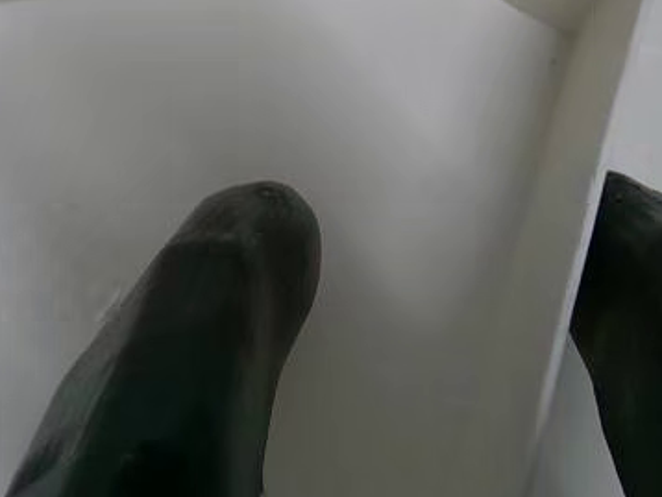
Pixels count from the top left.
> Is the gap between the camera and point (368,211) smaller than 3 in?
No.
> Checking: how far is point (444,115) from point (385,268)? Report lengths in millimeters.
Approximately 30 mm.
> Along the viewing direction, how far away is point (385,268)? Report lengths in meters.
Approximately 0.114 m.
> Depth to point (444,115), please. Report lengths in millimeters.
Approximately 125 mm.
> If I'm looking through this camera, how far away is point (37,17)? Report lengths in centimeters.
Approximately 13.2 cm.
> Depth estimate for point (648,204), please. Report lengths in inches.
Approximately 3.2 in.
